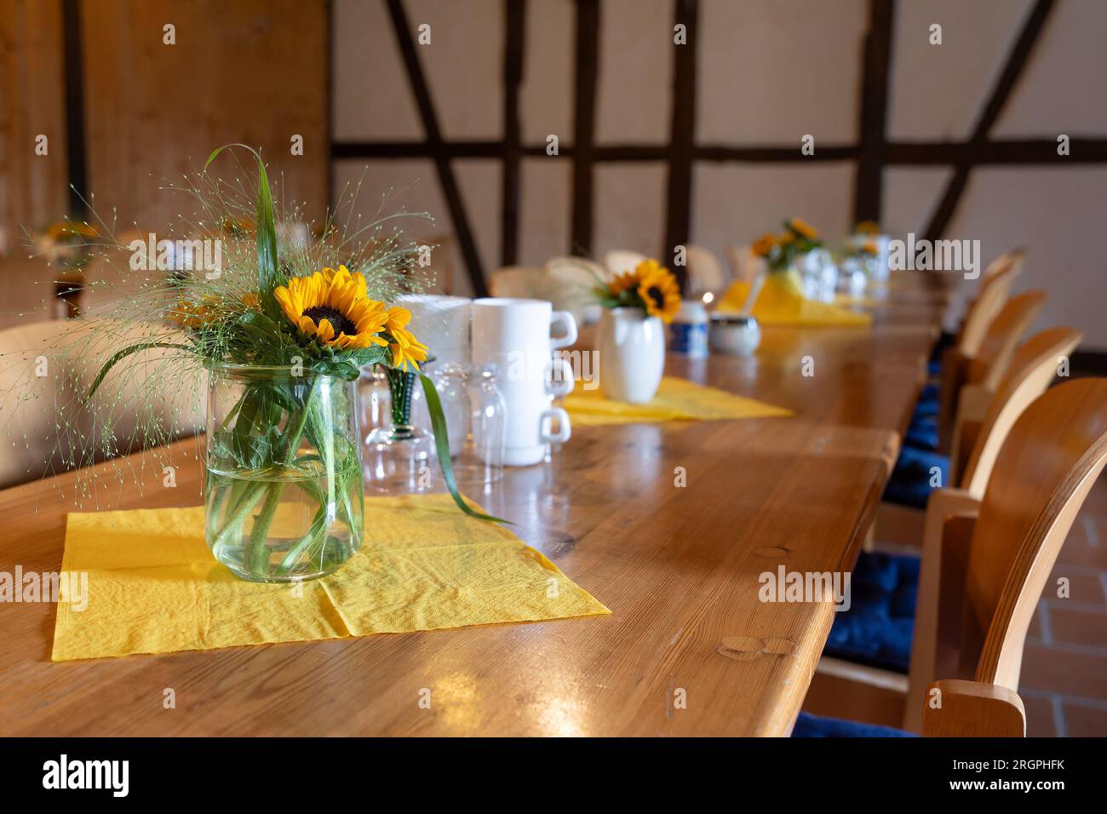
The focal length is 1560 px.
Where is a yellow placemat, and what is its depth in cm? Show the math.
Location: (349, 600)
Edge pixels: (61, 604), (601, 604)
Size in pixels = 601 - 61 = 540 px
Physical size ≈ 37.1 cm
Distance from the camera = focal length * physical size / size in pixels = 1560 * 37.1 / 540 = 107.2 cm
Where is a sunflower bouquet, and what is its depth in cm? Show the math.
Location: (288, 381)
Edge pixels: (251, 148), (291, 581)
Size in pixels = sqrt((291 - 251)^2 + (581 - 148)^2) = 435 px
Physical size ≈ 29.3 cm
Distance from the camera = focal length * physical size / size in pixels = 1560 * 29.3 / 435 = 105.1 cm
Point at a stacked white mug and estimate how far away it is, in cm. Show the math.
Location: (526, 370)
Edge pixels: (513, 299), (542, 459)
Size in pixels = sqrt((542 - 513)^2 + (459 - 299)^2) = 163 px
Physical size ≈ 14.7 cm
Distance from the camera = focal length * physical size / size in pixels = 1560 * 14.7 / 163 = 140.7 cm
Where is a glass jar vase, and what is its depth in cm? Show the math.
Location: (283, 472)
Edge pixels: (276, 368), (289, 581)
Size in pixels = sqrt((289 - 276)^2 + (581 - 368)^2) = 213 px
Physical size ≈ 14.4 cm
Distance from the camera = focal length * physical size / size in pixels = 1560 * 14.4 / 213 = 105.5 cm
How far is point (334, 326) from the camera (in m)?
1.035
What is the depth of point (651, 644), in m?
1.010
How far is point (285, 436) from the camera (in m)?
1.051
